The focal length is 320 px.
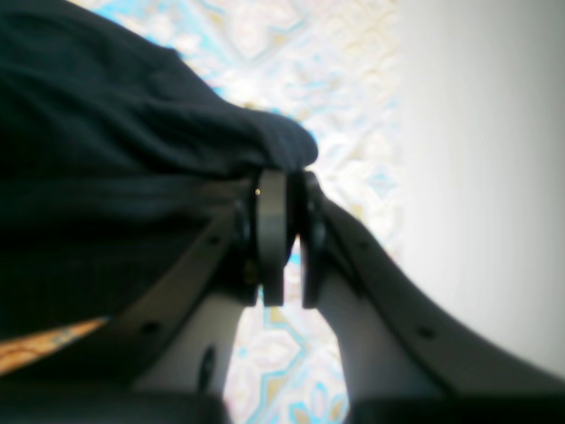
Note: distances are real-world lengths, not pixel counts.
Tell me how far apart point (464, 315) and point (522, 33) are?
1.235 feet

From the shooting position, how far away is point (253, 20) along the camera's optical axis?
24.8 centimetres

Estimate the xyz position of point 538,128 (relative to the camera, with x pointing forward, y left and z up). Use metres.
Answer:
(0.412, -0.332, 0.109)

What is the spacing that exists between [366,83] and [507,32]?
0.854ft

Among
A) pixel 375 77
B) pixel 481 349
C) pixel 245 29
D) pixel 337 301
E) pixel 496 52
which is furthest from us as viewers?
pixel 496 52

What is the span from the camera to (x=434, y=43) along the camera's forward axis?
33.8 centimetres

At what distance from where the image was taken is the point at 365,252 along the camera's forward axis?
3.09 inches

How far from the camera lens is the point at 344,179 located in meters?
0.270

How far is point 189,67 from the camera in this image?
223mm

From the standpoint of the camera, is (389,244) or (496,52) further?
(496,52)

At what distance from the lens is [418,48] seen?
326 millimetres

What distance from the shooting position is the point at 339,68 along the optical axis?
0.279 m

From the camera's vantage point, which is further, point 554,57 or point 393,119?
point 554,57

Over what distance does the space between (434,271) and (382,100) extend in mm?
168

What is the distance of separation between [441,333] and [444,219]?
0.959 feet

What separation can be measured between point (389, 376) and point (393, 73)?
12.11 inches

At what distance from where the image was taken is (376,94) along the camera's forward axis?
11.58 inches

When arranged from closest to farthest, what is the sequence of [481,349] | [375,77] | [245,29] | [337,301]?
[481,349] → [337,301] → [245,29] → [375,77]

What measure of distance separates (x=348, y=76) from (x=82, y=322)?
0.868 ft

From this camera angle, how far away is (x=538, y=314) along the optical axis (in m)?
0.372

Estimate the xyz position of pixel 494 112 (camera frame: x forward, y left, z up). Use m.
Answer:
(0.372, -0.246, 0.116)

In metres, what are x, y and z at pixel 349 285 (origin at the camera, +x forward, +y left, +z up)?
(0.075, -0.016, -0.017)

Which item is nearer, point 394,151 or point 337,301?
point 337,301
